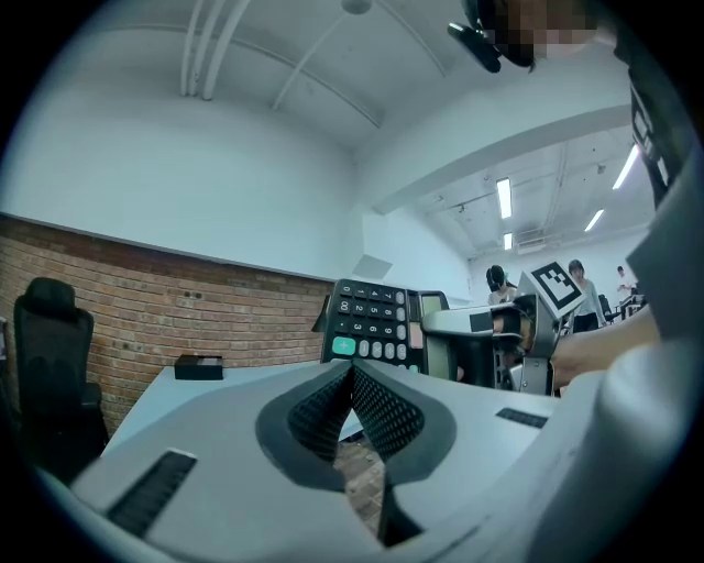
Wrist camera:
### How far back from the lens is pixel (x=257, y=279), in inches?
Approx. 40.8 in.

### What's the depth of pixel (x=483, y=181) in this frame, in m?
Approx. 2.064 m.

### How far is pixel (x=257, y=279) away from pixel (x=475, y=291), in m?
Approx. 5.790 m.

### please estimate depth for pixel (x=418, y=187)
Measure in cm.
Approx. 118.8 cm.

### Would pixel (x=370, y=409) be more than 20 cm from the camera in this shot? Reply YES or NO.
NO.

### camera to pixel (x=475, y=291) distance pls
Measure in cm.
Approx. 455.7 cm.

